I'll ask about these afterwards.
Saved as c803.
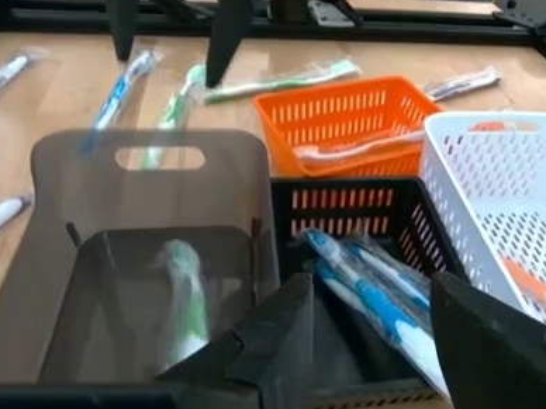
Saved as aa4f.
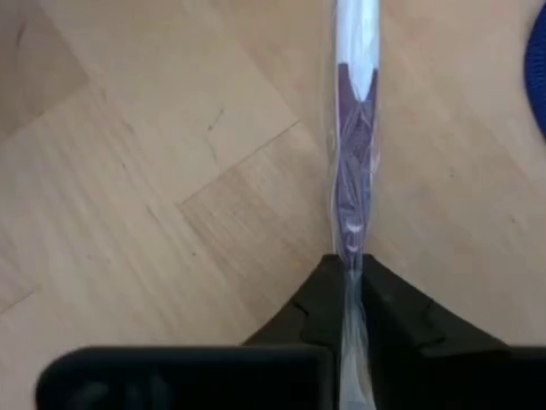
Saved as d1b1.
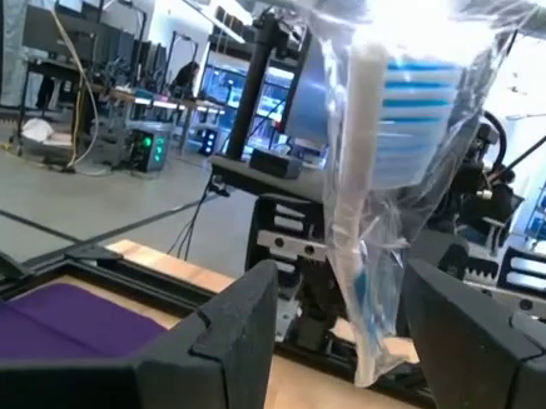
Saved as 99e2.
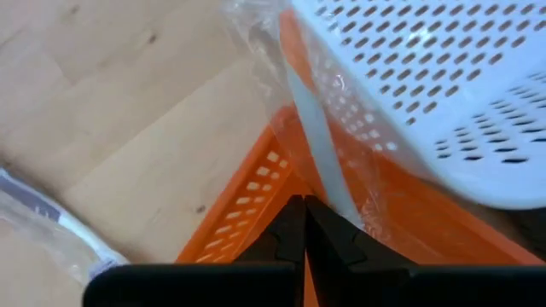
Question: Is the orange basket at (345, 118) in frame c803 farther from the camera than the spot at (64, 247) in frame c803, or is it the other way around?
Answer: The orange basket at (345, 118) in frame c803.

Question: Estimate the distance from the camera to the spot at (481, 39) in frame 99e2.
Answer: ~5.5 inches.

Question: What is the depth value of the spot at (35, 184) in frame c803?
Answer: ~11.4 inches.

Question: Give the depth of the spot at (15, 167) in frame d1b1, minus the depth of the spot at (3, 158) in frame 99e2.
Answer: 138.9 inches.

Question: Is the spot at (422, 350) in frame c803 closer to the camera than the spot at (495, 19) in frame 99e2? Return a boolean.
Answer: False

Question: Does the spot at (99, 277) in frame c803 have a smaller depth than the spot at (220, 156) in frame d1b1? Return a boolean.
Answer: True

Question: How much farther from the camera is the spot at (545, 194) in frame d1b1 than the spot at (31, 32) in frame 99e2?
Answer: 160.0 inches.

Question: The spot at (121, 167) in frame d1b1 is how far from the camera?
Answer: ~181.7 inches.

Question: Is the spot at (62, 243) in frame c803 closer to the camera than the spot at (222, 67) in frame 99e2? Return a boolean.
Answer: False

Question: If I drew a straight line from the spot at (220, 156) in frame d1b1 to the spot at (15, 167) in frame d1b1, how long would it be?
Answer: ~130.0 inches.

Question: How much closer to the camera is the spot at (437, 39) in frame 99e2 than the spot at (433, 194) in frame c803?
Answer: 6.2 inches.

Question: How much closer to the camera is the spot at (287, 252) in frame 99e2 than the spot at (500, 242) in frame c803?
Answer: 10.9 inches.

